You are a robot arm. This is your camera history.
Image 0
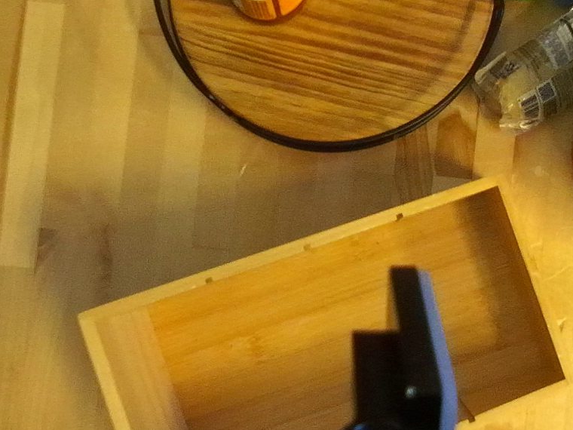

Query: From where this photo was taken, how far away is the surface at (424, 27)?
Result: I'd estimate 55.0 centimetres.
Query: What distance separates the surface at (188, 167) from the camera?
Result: 58.3 centimetres or so.
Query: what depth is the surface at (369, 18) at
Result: 55.3 centimetres.
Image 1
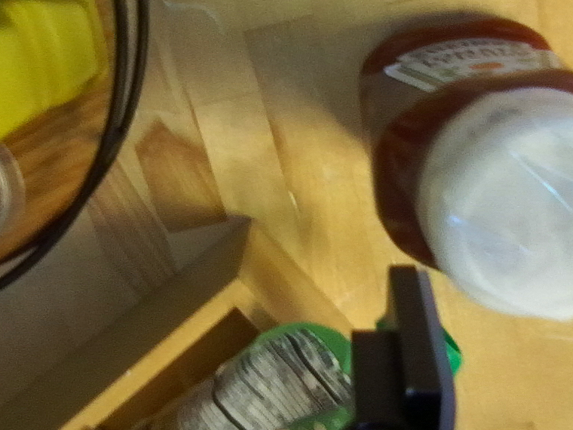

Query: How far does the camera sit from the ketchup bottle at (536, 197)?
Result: Roughly 17.2 centimetres.
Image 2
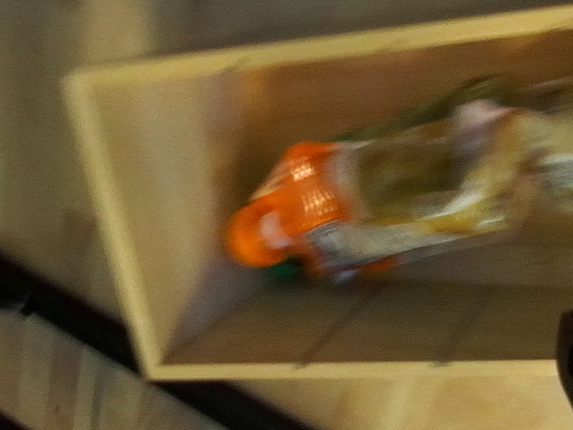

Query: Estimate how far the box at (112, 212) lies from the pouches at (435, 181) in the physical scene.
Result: 13.6 centimetres or so.
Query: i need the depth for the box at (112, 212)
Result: 34.1 centimetres, roughly.
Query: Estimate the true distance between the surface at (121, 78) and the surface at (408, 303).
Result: roughly 17.1 centimetres
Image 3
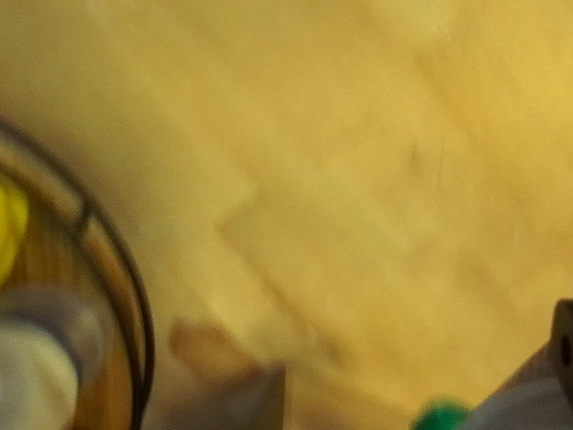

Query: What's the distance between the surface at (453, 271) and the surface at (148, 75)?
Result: I'd say 15.7 centimetres.
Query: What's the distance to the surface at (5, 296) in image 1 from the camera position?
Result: Depth: 35.6 centimetres.
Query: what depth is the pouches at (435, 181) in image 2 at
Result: 32.0 centimetres, roughly.
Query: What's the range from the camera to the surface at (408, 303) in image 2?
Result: Close to 38.7 centimetres.
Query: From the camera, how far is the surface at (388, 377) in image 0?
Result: Roughly 12.3 centimetres from the viewpoint.
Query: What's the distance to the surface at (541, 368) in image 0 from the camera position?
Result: Close to 52.0 centimetres.
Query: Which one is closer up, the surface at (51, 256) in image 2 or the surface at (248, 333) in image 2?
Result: The surface at (248, 333) in image 2 is in front.
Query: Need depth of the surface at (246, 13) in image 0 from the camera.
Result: Somewhere near 54.1 centimetres.
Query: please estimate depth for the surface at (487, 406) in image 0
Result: The surface at (487, 406) in image 0 sits about 49.0 centimetres away.
